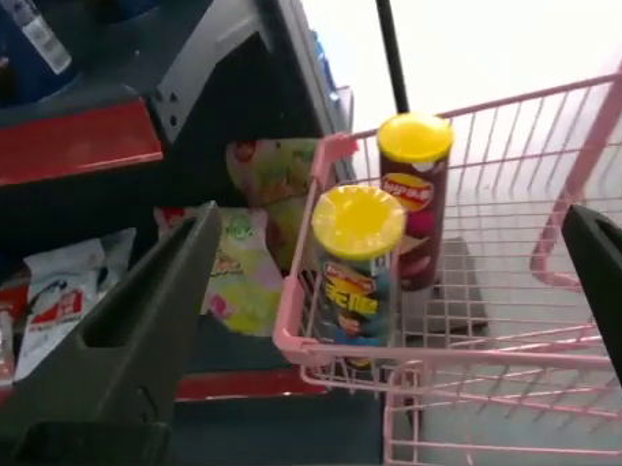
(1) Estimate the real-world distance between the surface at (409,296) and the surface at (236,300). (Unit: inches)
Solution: roughly 9.3 in
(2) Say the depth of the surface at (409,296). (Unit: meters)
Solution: 0.535 m from the camera.
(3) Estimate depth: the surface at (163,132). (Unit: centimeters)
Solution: The depth is 31.4 cm.
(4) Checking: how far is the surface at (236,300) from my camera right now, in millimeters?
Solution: The depth is 622 mm.
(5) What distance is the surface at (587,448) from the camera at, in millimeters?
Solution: The depth is 875 mm.
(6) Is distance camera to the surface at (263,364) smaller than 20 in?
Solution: nope
